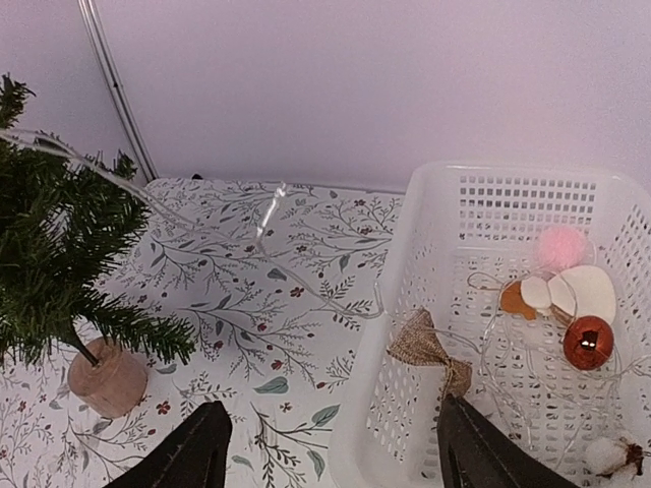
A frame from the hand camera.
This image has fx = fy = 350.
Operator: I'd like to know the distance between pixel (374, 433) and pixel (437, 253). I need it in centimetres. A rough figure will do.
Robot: Around 22 cm.
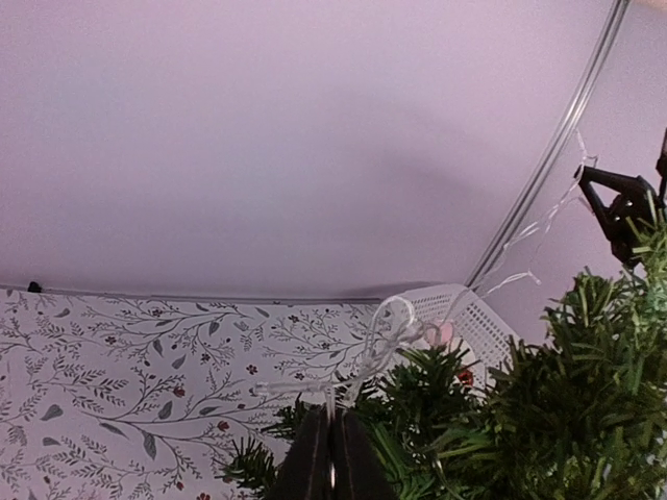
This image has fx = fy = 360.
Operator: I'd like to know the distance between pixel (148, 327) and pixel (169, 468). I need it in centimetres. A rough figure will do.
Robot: Around 22 cm.
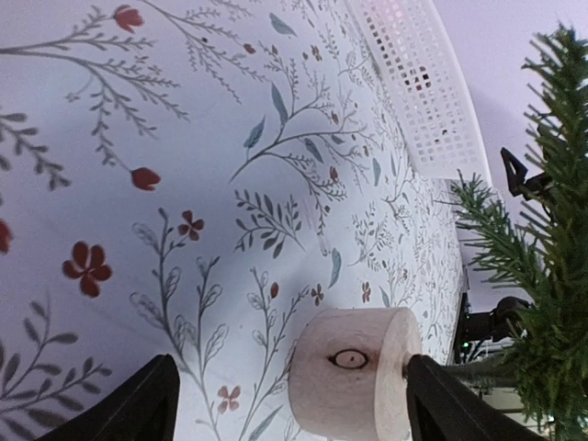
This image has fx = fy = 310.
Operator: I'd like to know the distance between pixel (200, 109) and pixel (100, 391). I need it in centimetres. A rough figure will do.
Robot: Around 12 cm.
